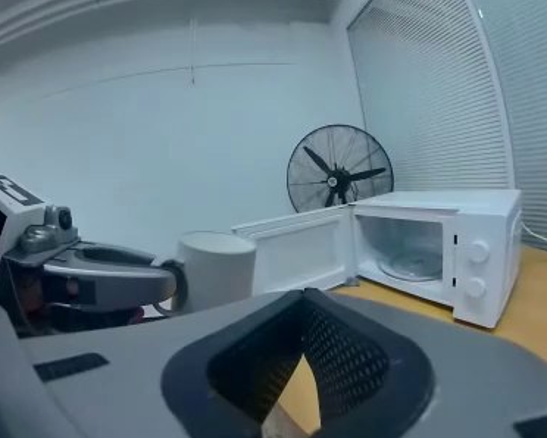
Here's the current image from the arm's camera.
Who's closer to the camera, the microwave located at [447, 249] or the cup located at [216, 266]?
The cup.
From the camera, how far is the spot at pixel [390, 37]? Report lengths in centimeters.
104.0 cm.
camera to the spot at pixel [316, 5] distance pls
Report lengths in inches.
63.3 in.
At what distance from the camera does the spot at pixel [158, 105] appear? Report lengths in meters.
1.575 m.
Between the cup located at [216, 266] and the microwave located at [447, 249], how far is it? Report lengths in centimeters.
48.2 cm.
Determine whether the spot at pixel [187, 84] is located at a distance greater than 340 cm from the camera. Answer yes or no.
No.
